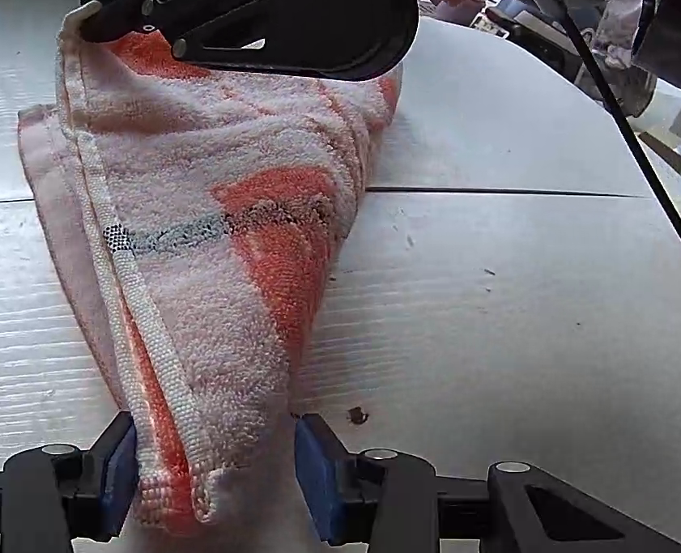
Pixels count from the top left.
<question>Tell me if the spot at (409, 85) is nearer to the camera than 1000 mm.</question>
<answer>yep</answer>
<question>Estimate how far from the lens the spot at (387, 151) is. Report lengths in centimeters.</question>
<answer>about 34.3 cm</answer>
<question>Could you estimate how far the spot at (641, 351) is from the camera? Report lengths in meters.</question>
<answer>about 0.279 m</answer>
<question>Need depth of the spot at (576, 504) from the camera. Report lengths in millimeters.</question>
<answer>about 88 mm</answer>
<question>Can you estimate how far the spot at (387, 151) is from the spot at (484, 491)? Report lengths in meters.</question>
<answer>about 0.266 m</answer>
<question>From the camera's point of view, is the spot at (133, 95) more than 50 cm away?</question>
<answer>nope</answer>
